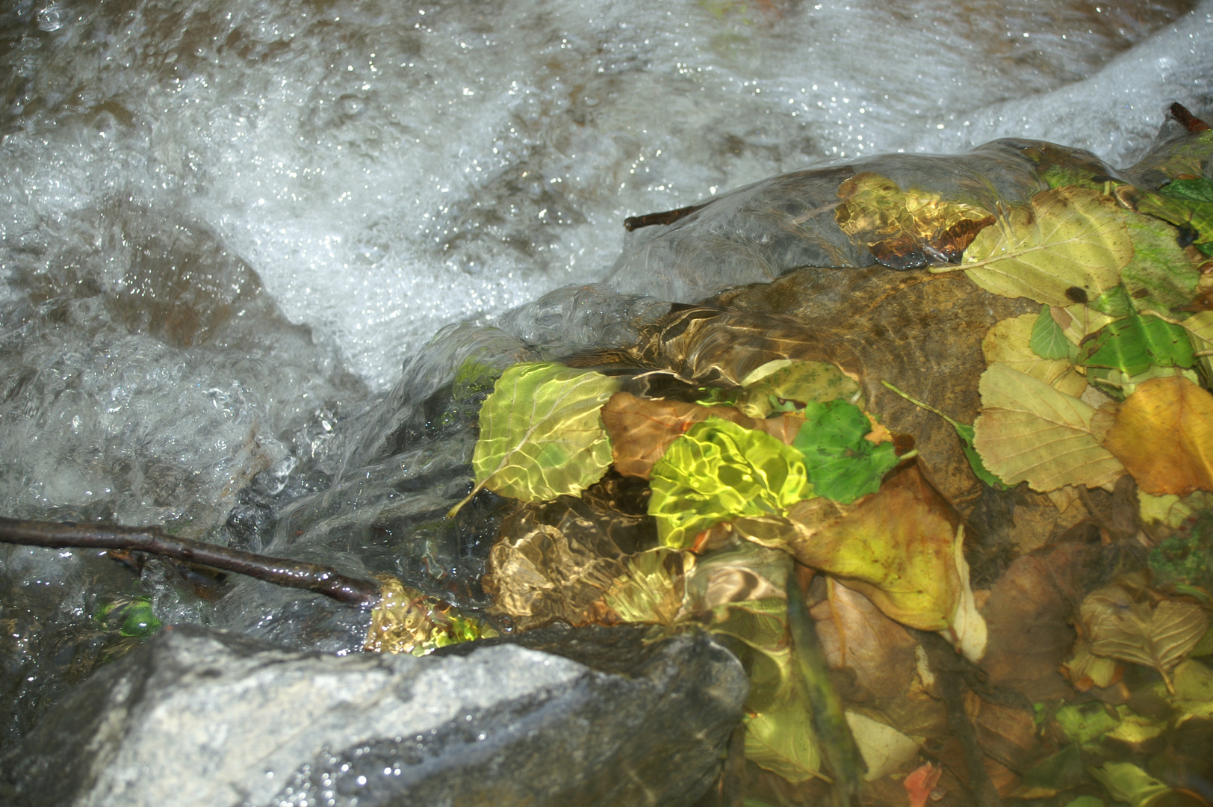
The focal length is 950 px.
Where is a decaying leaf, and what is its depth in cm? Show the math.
Location: (886, 554)
Edges: (736, 519), (984, 622)
Size in the image = sqrt((984 - 736)^2 + (622 - 519)^2) = 269 px
Actual size ≈ 9.5 cm
Depth = focal length * actual size / size in the image = 950 * 9.5 / 269 = 33.6 cm
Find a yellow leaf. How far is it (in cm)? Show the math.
Location: (1053, 249)
Edges: (964, 267), (1128, 233)
Size in the image = sqrt((1128 - 964)^2 + (267 - 233)^2) = 167 px
Actual size ≈ 6.9 cm
Depth = focal length * actual size / size in the image = 950 * 6.9 / 167 = 39.3 cm
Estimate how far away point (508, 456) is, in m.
0.378
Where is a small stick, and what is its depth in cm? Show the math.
Location: (661, 216)
Edges: (624, 226), (715, 200)
Size in the image = sqrt((715 - 624)^2 + (226 - 200)^2) = 95 px
Actual size ≈ 5.4 cm
Depth = focal length * actual size / size in the image = 950 * 5.4 / 95 = 54.0 cm
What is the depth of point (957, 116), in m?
0.680
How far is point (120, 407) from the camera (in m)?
0.526
